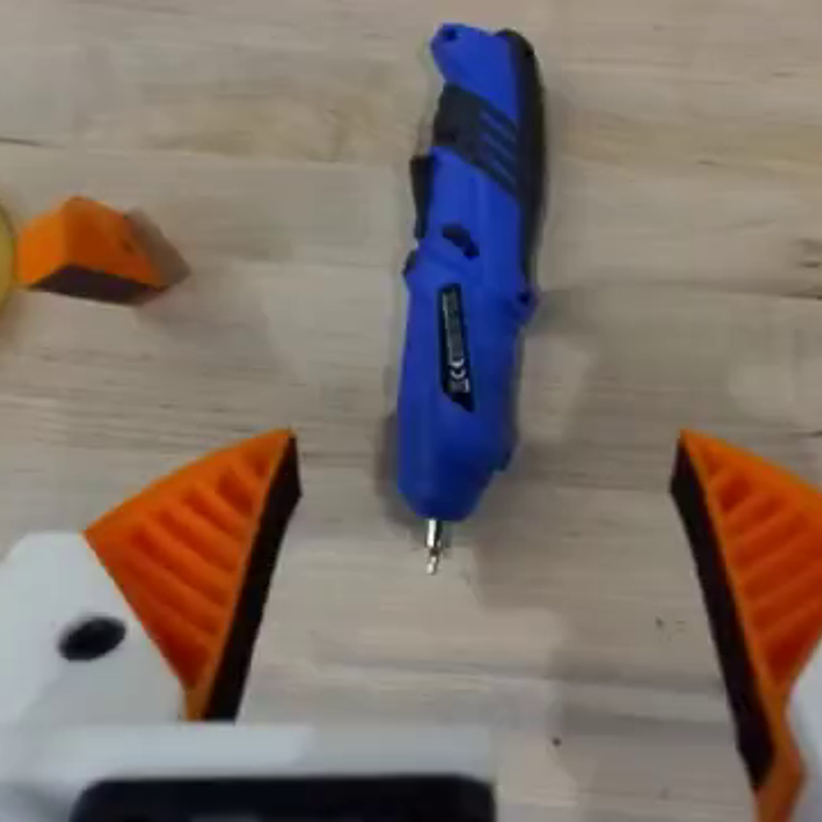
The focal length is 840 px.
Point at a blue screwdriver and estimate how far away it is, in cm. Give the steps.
Location: (480, 167)
Edges: (410, 296), (533, 303)
Apparent span = √((533 - 410)² + (303 - 296)²) = 123 px
Real span ≈ 5.1 cm
Depth = focal length × real span / apparent span = 840 × 5.1 / 123 = 34.8 cm
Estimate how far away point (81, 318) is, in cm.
38.1
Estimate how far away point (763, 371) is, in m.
0.373
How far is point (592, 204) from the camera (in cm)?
37.2
